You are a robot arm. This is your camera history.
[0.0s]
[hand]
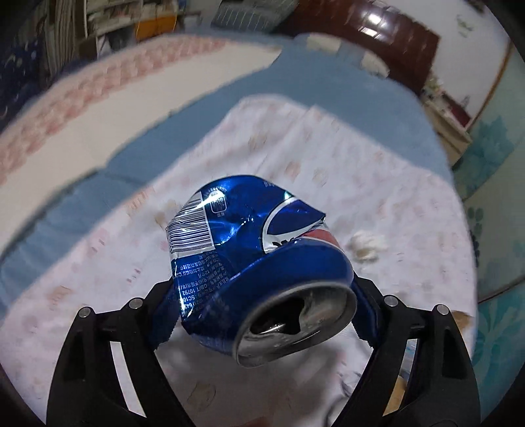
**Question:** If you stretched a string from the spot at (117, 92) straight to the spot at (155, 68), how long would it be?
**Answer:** 7.3 inches

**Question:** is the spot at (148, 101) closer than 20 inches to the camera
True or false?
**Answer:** true

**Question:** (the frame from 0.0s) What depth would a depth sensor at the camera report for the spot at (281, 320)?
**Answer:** 3.0 inches

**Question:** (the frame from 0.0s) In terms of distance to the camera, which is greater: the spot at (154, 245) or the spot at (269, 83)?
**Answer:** the spot at (269, 83)

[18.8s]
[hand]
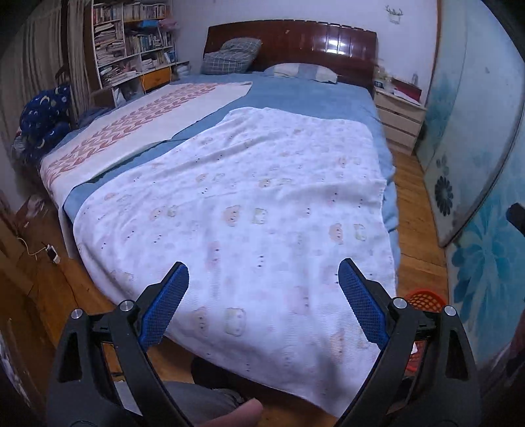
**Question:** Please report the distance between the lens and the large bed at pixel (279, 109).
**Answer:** 29.6 inches

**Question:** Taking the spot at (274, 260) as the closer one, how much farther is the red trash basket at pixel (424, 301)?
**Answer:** 8.9 inches

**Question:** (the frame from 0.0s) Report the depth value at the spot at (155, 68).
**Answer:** 17.9 inches

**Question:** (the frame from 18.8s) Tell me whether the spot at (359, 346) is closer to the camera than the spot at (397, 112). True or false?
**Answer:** true

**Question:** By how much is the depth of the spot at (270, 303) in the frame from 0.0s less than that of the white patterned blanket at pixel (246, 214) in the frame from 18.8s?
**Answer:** 8.4 inches

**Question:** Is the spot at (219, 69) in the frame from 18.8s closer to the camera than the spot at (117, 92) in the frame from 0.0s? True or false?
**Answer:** false

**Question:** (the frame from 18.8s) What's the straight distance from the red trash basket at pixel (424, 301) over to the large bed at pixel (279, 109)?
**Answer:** 35.4 inches

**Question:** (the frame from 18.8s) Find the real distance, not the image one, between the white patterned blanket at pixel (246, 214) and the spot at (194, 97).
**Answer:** 39.2 inches

